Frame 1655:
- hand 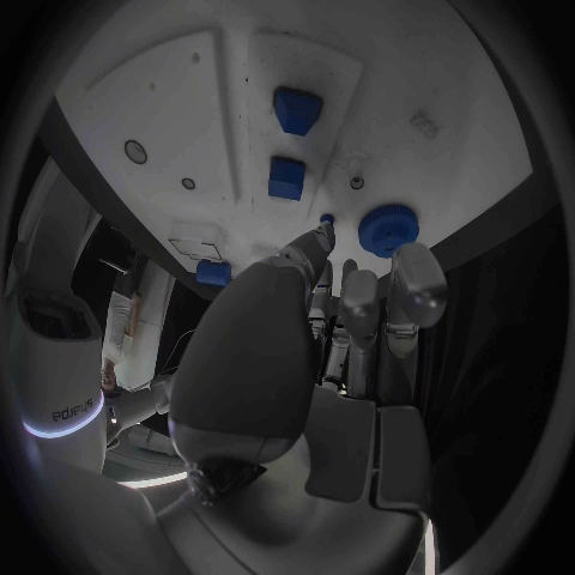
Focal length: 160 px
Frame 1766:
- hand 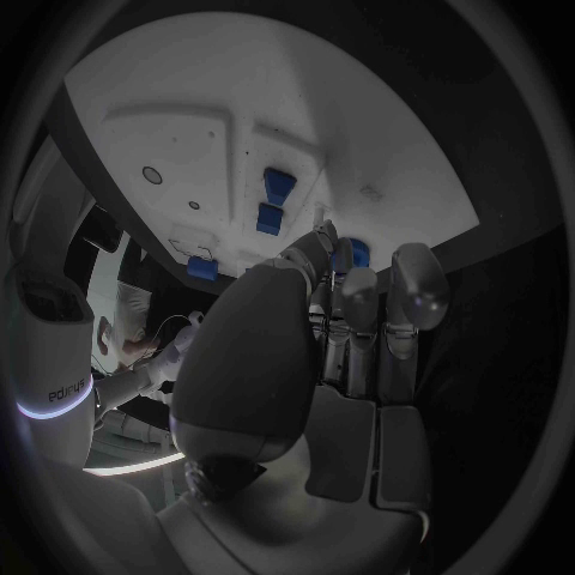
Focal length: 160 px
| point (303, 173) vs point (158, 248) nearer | point (303, 173) |
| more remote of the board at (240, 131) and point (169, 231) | point (169, 231) |
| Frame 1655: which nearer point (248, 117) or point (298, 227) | point (248, 117) |
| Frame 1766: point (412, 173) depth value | 8.8 centimeters |
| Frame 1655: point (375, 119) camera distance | 6.5 centimeters |
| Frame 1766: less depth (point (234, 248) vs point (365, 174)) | point (365, 174) |
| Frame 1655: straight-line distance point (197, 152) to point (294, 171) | 6.9 centimeters |
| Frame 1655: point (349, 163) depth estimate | 9.4 centimeters |
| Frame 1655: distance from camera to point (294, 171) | 9.1 centimeters |
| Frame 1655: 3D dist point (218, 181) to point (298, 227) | 8.6 centimeters |
